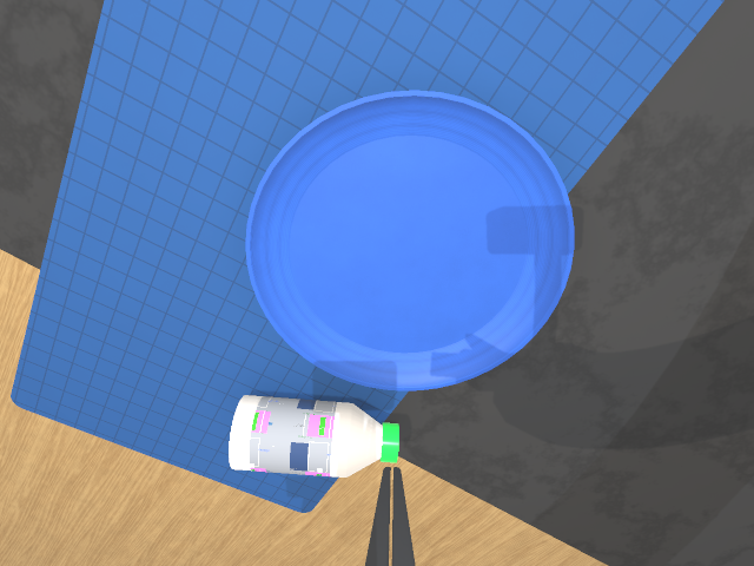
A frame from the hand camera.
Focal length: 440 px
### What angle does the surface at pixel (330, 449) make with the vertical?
~59 degrees

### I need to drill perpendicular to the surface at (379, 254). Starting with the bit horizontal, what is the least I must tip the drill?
~90 degrees

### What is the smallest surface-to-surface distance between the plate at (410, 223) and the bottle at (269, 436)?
~0.02 m

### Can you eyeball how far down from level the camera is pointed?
~62 degrees

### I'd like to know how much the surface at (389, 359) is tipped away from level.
~23 degrees

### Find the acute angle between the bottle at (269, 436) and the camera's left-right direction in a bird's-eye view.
~5 degrees

